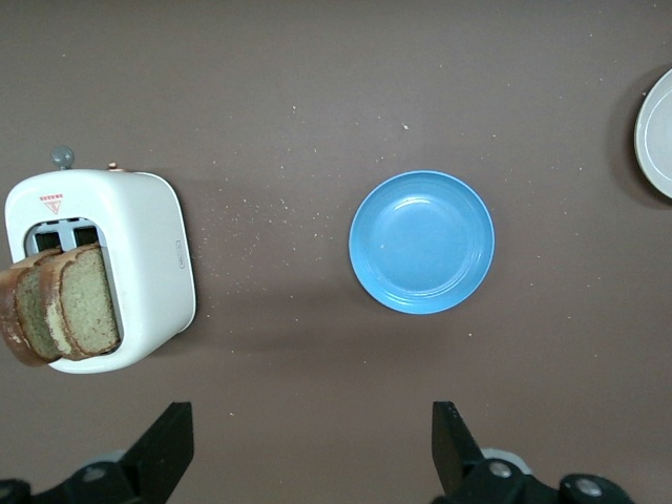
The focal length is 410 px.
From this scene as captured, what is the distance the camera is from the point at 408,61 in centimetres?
54.6

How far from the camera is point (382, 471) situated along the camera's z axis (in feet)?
2.077

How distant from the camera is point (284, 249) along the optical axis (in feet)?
1.917

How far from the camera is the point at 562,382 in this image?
609mm

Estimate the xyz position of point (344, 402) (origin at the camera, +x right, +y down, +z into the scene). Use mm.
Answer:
(8, 222, 617)

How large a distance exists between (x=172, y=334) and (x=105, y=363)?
0.322ft

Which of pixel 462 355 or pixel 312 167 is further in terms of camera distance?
pixel 462 355

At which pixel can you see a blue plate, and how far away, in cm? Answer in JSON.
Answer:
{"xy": [422, 243], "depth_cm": 57.3}

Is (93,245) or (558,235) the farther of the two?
(558,235)

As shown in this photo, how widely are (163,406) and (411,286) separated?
0.420 meters

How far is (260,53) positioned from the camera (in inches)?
21.49

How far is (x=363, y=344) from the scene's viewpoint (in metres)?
0.604

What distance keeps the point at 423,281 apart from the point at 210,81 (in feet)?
1.328

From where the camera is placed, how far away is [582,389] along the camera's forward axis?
0.609 m

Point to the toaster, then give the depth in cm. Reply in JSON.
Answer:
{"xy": [147, 252], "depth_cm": 45.6}

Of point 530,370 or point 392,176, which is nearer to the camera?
point 392,176

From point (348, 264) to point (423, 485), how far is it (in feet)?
1.224

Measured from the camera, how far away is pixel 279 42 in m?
0.544

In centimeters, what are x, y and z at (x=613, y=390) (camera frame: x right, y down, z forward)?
(41.4, 20.2, 60.9)
